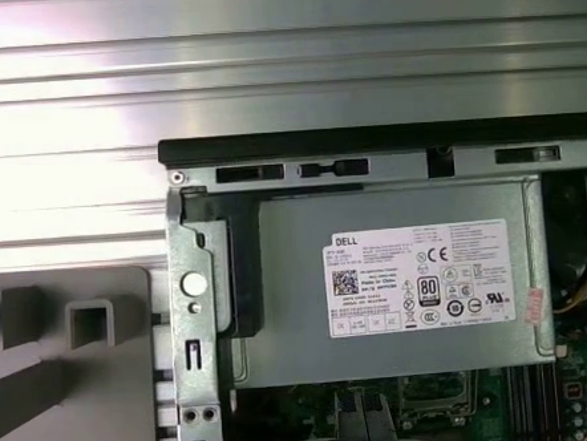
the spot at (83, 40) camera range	0.39 metres
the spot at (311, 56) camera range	0.38 metres
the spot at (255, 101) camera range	0.38 metres
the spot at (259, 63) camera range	0.38 metres
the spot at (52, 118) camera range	0.39 metres
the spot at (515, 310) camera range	0.21 metres
